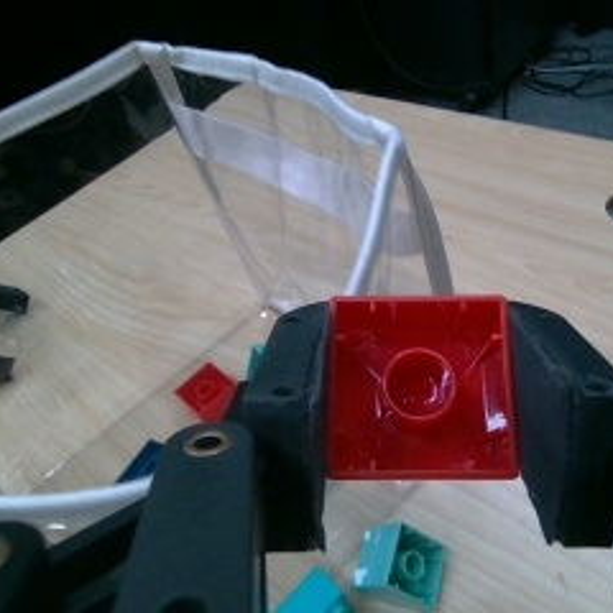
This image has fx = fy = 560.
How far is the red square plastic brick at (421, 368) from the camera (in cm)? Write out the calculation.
Actual size ≈ 3.3 cm
Edges: (421, 297), (421, 478)
Size in pixels = 478 − 297 = 181 px
Depth = focal length × actual size / size in pixels = 560 × 3.3 / 181 = 10.2 cm
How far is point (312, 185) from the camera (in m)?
0.288
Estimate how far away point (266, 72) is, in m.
0.252
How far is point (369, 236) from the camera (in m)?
0.161
